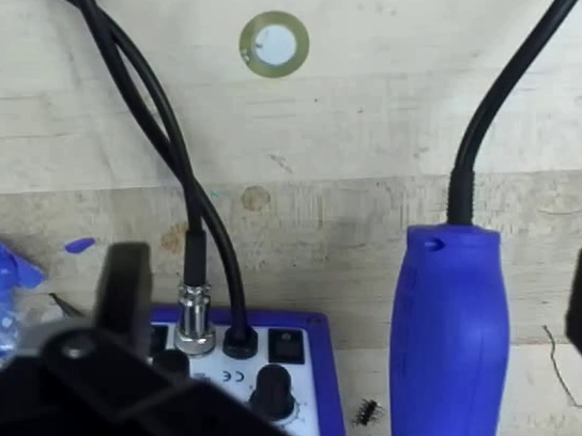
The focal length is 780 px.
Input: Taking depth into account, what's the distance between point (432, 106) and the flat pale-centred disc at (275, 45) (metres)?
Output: 0.068 meters
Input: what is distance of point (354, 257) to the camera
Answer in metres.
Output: 0.356 meters
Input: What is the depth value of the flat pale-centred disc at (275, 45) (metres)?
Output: 0.303 meters
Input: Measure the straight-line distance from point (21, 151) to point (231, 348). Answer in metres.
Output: 0.122 meters
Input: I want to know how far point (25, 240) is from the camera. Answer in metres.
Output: 0.343 meters
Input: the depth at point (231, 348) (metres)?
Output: 0.336 meters
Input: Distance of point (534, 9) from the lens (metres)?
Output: 0.302 meters
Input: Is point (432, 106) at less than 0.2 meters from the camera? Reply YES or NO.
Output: NO
